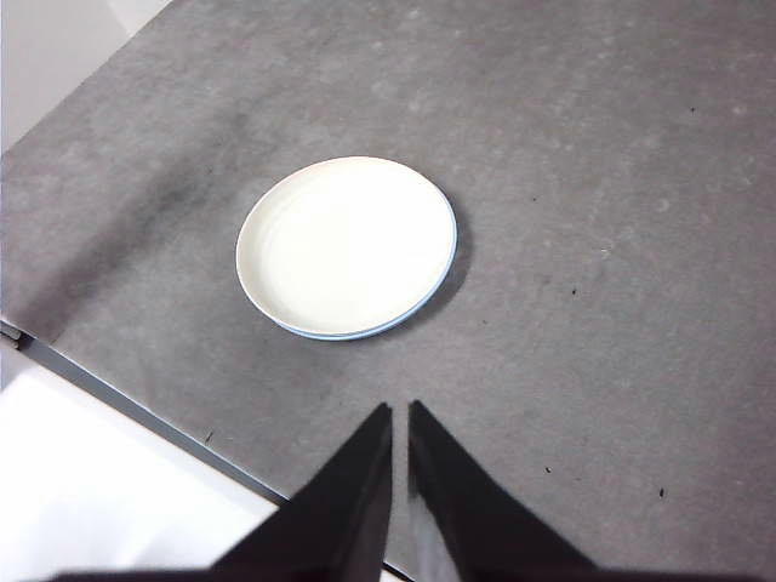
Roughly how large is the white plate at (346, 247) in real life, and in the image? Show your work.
Real size: about 19.4 cm
Edges: (274, 319), (418, 175)
Size in the image = sqrt((418 - 274)^2 + (319 - 175)^2) = 204 px
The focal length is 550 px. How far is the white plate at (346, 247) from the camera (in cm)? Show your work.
Distance from the camera = focal length * real size / size in the image = 550 * 19.4 / 204 = 52.3 cm
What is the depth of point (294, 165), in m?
0.618
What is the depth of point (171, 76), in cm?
76.4
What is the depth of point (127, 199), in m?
0.647
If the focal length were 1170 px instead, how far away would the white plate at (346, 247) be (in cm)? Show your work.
Distance from the camera = focal length * real size / size in the image = 1170 * 19.4 / 204 = 111.3 cm
